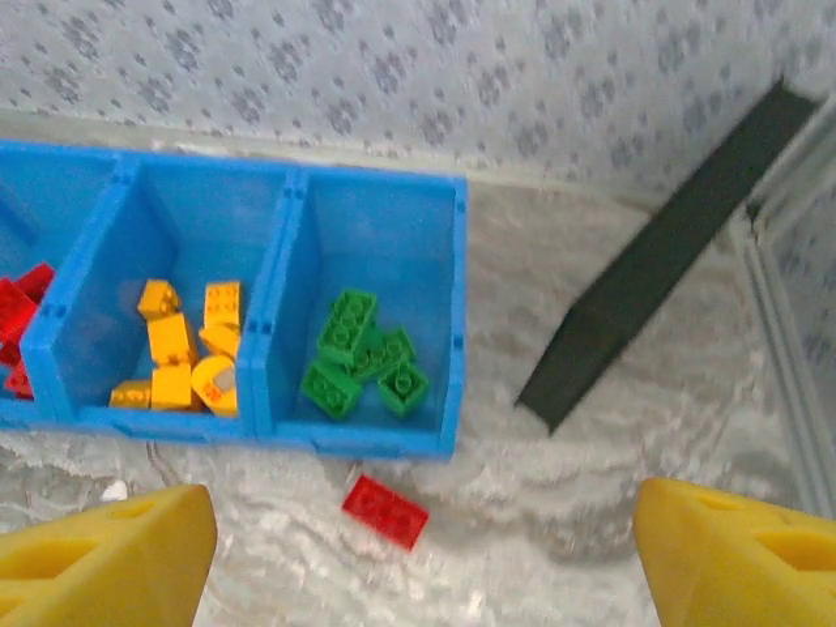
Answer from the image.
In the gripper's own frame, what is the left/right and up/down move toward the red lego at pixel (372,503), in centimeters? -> Left: 3.7 centimeters and down: 23.6 centimeters
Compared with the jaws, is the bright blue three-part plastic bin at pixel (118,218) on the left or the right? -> Left
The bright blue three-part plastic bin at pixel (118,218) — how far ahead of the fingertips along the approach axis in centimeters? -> 35.2 centimeters
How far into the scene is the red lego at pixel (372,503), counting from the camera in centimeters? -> 40.4 centimeters
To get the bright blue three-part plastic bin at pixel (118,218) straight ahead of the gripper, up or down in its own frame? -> Down
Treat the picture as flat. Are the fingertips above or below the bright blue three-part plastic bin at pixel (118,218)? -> Below
